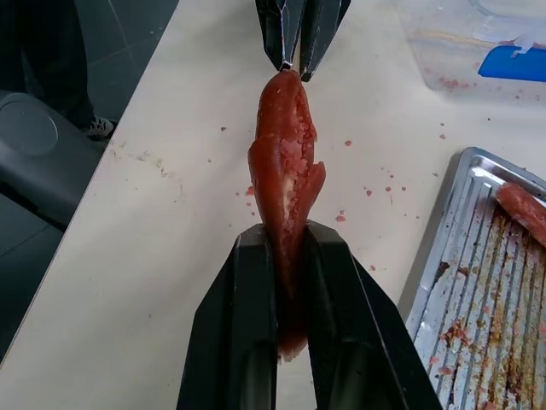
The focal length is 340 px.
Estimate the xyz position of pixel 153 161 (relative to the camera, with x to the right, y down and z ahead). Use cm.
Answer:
(-6.7, -2.6, 19.7)

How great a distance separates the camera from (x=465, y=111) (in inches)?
10.19

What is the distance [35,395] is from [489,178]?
0.278 metres

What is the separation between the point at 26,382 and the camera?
13.6cm

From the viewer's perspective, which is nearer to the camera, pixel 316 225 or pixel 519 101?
pixel 316 225

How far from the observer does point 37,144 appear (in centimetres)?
32.7

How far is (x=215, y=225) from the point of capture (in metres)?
0.183

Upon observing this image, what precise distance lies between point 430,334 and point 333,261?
0.434 ft

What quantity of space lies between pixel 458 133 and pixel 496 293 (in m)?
0.119

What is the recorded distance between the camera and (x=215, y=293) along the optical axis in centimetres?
6.8

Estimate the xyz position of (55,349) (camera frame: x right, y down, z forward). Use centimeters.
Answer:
(-9.2, 6.3, 14.3)

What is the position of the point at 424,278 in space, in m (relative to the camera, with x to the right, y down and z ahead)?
(0.086, 0.041, 0.184)

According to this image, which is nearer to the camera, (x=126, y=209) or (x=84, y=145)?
(x=126, y=209)

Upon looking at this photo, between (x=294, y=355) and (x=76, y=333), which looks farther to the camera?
(x=76, y=333)

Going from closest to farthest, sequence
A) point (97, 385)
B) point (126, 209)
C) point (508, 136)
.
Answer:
point (97, 385) < point (126, 209) < point (508, 136)

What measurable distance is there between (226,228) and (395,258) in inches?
3.77

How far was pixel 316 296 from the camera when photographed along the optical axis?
68 mm

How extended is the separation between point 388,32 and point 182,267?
26.6 cm

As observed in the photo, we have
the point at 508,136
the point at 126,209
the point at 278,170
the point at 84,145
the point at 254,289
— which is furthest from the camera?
the point at 84,145

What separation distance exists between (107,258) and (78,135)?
0.271 m

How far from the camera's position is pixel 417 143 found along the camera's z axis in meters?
0.234

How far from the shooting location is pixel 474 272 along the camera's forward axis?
0.192 metres

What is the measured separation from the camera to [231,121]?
8.57 inches
